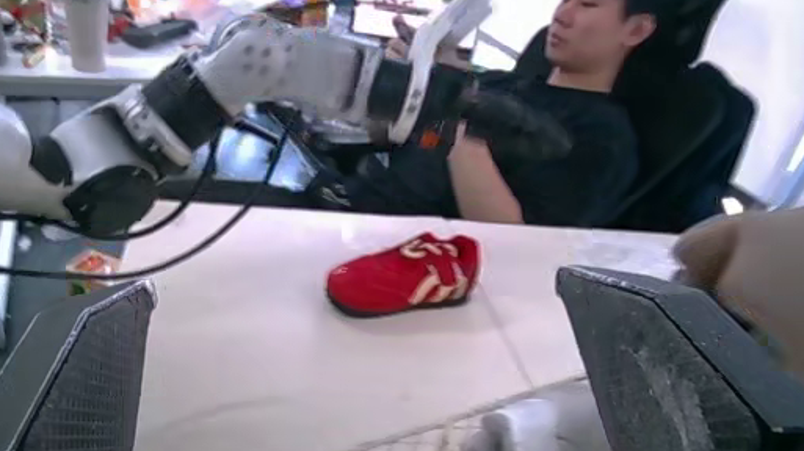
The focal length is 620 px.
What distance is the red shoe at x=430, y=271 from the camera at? About 603 mm from the camera.
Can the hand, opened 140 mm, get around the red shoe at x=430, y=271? Yes.
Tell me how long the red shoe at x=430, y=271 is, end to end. 156 mm.
